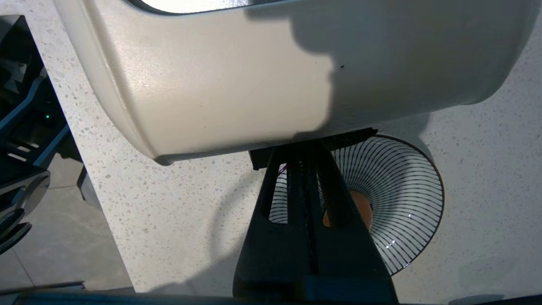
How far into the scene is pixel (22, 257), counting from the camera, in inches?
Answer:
56.8 in
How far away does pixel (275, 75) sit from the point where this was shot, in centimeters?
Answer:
7.2 cm
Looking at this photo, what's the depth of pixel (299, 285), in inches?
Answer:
2.6 in
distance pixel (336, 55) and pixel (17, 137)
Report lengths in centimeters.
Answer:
99.9 cm
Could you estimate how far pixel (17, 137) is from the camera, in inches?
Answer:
30.8 in
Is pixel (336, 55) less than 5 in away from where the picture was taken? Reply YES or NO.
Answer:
YES
